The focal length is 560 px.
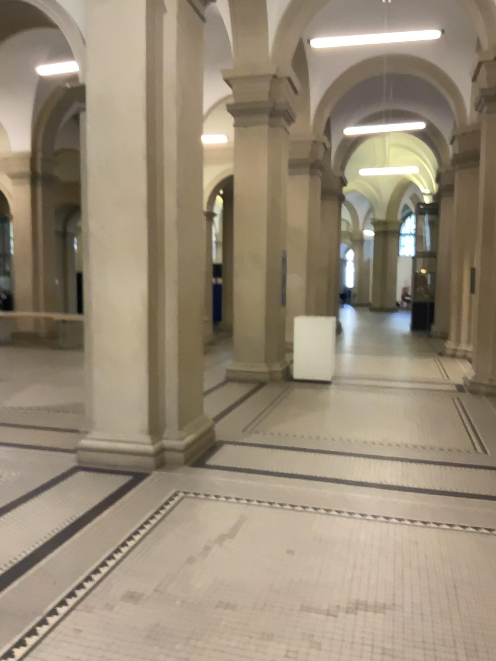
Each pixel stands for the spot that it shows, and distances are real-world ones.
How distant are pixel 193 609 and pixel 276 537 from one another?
34.3 inches

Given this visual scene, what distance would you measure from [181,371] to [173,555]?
6.10 feet

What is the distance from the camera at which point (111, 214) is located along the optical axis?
459 centimetres

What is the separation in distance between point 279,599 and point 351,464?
2.11 m

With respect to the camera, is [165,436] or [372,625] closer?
[372,625]

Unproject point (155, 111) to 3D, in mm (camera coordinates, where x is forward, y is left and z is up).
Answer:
(4570, 754, 1741)

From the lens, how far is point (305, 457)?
493cm

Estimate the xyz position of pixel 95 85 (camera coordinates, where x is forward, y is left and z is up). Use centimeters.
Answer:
(457, 124, 195)

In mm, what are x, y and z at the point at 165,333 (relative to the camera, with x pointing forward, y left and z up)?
(4719, 691, -83)

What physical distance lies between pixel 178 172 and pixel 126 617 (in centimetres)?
332

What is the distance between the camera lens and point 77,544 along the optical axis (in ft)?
10.8

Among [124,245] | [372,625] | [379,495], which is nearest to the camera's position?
[372,625]

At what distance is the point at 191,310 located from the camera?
476 cm

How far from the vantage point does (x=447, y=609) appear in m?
2.69

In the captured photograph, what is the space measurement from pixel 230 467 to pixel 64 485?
4.34 ft

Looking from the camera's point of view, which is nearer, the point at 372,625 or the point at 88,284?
the point at 372,625

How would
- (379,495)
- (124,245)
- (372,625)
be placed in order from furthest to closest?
(124,245)
(379,495)
(372,625)

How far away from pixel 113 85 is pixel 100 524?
3.36m

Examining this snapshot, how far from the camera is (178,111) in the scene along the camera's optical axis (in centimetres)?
461

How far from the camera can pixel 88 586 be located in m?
2.86

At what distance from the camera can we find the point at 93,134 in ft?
15.0

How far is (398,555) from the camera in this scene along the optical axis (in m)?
3.21
